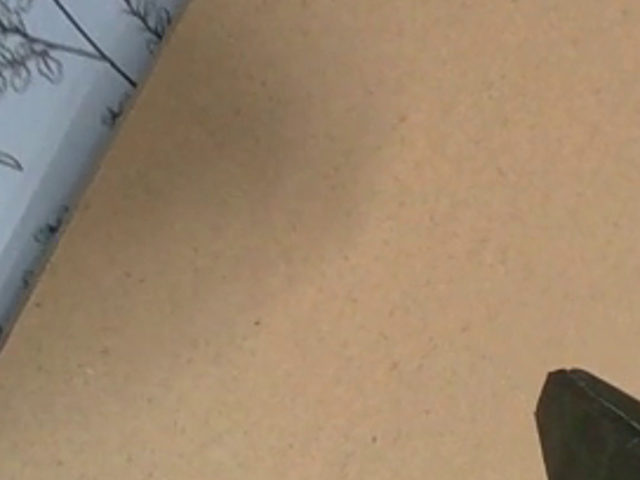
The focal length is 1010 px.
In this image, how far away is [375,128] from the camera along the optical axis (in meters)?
0.176

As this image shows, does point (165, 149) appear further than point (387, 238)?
No

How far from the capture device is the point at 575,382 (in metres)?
0.138

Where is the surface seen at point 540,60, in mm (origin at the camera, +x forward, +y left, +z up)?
(195, -41, 34)

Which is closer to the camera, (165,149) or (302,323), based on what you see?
(165,149)

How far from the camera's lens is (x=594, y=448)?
128mm

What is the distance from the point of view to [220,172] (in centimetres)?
16.1

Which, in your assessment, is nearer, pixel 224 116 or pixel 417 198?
pixel 224 116

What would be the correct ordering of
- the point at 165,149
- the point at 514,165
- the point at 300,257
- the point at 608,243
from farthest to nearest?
the point at 608,243 > the point at 514,165 > the point at 300,257 > the point at 165,149

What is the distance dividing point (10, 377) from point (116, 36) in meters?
0.054

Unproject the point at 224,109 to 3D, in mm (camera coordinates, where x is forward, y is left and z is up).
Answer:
(159, 15, 20)

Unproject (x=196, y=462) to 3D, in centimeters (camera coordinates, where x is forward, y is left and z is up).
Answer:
(17.5, 2.2, -3.9)

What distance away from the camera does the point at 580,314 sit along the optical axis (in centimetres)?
22.4

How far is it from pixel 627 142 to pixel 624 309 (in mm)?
40

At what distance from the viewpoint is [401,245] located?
0.188 meters

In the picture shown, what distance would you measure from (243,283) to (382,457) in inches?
2.10

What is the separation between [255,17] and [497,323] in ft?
0.284

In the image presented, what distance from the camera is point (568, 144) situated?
20.6cm

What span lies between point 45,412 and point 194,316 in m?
0.028

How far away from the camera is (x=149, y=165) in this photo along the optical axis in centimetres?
15.4

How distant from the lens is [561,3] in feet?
0.635

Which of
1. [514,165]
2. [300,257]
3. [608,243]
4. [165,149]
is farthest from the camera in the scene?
[608,243]

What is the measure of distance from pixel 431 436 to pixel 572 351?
0.041 m
